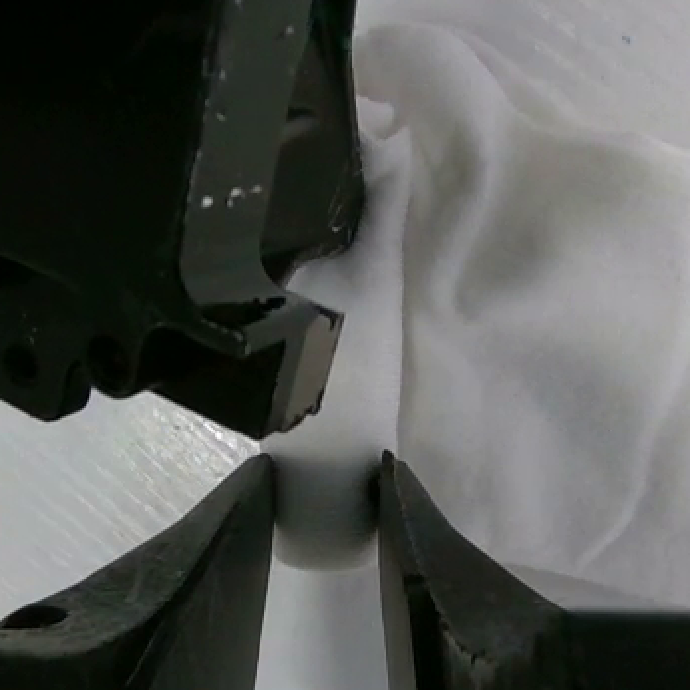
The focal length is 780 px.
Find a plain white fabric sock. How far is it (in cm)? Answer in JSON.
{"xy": [675, 374], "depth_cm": 15.4}
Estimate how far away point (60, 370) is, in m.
0.064
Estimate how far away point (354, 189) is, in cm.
14.3
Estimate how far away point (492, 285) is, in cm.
15.3
